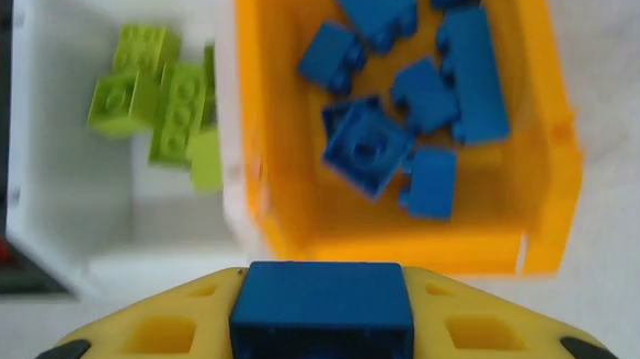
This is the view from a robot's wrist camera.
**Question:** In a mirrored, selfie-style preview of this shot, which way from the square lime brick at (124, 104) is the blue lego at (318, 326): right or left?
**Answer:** left

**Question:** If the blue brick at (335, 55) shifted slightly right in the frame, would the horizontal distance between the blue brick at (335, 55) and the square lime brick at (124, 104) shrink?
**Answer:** no

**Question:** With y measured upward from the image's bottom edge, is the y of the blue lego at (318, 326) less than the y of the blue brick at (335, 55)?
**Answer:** yes

